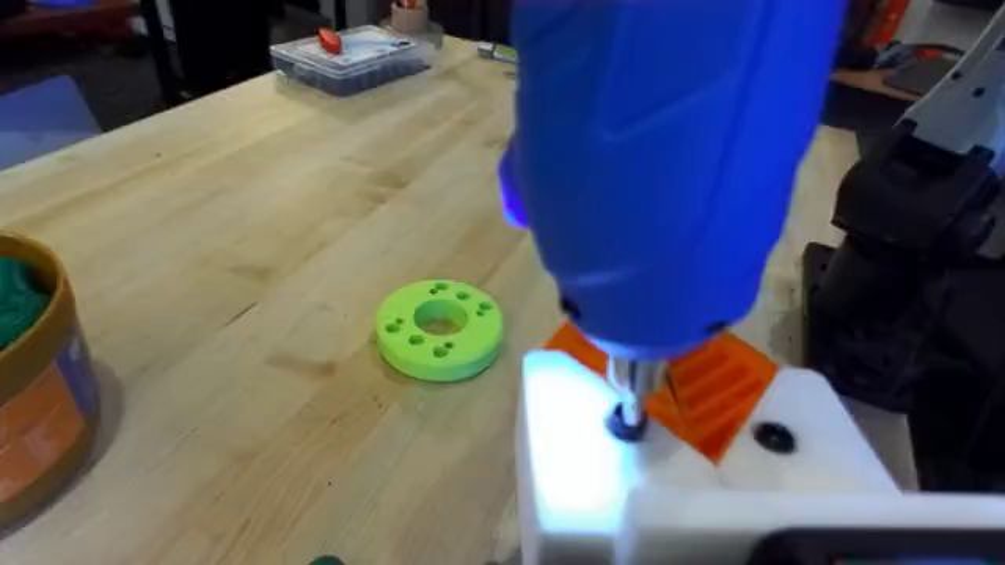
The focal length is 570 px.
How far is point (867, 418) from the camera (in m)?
0.387
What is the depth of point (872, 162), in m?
0.380
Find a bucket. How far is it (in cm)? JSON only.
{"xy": [47, 371], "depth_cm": 25.5}
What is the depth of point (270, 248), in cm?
47.1
